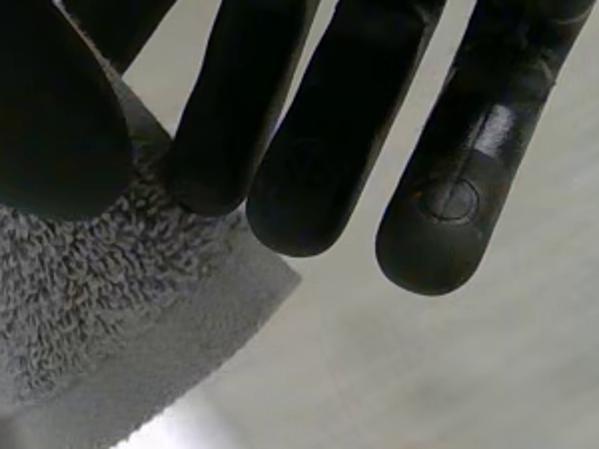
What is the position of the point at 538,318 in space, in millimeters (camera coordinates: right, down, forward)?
(165, 67, 578)

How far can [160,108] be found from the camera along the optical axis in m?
0.64

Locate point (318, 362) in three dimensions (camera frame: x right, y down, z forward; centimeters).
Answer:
(1.4, 10.6, 60.9)

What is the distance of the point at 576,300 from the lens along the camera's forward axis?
0.57m

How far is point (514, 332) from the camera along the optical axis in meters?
0.58

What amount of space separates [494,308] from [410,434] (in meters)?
0.11

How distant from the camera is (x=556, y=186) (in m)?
0.57

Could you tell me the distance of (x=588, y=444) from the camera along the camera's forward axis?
0.57 m

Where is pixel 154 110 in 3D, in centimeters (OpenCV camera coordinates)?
(-11.8, -9.2, 63.5)

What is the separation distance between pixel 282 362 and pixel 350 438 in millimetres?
77

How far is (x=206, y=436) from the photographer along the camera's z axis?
2.020 ft

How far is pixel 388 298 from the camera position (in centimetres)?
59.8

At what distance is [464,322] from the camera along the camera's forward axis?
0.59 metres

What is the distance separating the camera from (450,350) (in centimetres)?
59.0
